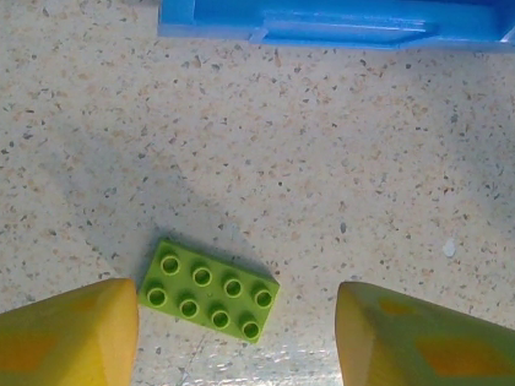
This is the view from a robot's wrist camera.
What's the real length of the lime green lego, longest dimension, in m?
0.063m
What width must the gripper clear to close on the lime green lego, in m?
0.032m
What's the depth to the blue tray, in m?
0.201m
